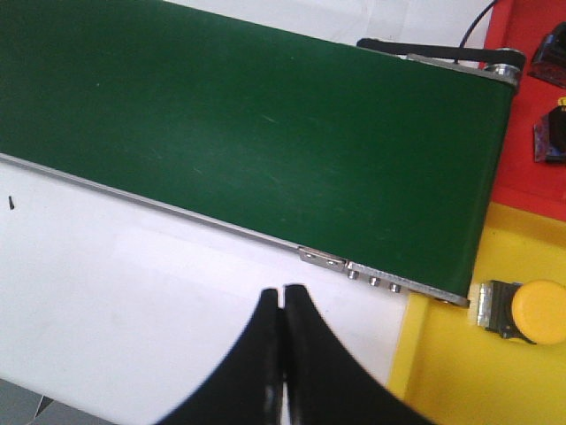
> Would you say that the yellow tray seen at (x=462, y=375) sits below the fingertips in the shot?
yes
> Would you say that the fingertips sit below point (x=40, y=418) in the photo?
no
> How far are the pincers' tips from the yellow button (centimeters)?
20.4
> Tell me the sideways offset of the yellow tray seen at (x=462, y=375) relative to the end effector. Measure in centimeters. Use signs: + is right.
+13.1
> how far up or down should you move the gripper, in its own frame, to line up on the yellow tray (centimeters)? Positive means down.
+16.0
